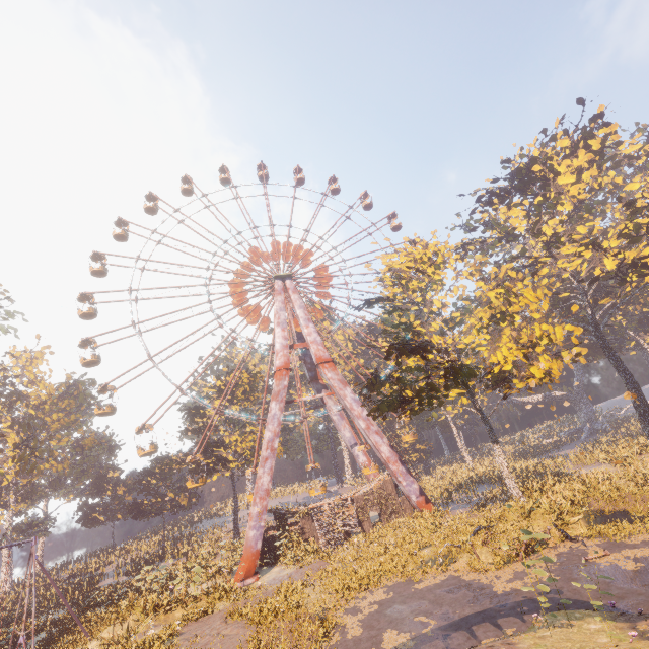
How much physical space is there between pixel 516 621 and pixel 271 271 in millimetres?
35116

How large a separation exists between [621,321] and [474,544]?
45.7 m

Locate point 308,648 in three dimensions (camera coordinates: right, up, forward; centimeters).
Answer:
(-57, -1171, 1173)

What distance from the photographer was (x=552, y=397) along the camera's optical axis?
2331 inches

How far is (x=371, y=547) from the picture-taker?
76.8 ft

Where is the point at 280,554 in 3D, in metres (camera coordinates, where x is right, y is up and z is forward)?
(-3.53, -18.37, 25.95)

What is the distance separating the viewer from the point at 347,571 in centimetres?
2048

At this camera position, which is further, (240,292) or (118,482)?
(118,482)

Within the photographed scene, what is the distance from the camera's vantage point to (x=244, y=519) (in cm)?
4878

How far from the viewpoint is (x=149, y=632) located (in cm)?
1527

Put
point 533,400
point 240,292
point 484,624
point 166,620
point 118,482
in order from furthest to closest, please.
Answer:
point 533,400, point 118,482, point 240,292, point 166,620, point 484,624

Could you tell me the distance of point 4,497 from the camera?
1695 inches

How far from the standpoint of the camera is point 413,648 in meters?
10.7

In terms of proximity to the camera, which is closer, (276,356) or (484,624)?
(484,624)

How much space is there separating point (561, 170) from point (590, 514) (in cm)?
2813

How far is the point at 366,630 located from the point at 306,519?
15744 mm

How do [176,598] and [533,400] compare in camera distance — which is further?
[533,400]

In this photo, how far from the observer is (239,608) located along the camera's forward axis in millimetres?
16156

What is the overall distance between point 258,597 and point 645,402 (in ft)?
110

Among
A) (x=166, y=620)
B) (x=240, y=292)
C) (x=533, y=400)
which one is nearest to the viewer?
(x=166, y=620)

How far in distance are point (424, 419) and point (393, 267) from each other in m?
45.3

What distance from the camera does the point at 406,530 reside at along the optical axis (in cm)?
2484

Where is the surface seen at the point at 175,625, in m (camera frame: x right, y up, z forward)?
(-7.35, -14.87, 16.05)
